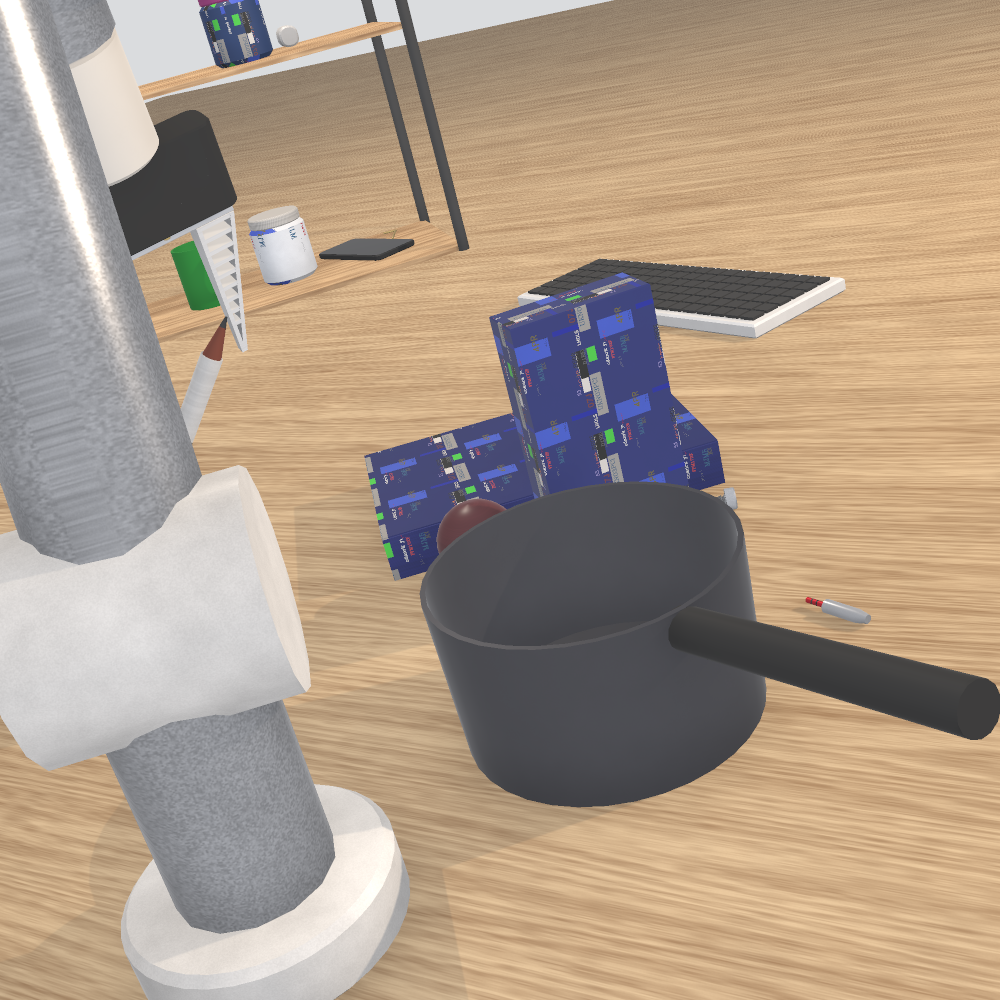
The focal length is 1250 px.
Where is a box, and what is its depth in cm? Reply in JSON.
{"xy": [590, 387], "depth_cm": 73.9}
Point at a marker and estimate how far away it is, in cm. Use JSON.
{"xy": [203, 381], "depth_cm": 84.9}
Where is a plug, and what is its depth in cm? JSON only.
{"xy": [841, 610], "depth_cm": 70.2}
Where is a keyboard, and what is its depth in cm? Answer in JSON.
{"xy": [708, 294], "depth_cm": 124.5}
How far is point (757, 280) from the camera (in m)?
1.248
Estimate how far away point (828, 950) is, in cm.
49.9
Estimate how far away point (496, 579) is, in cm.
72.0
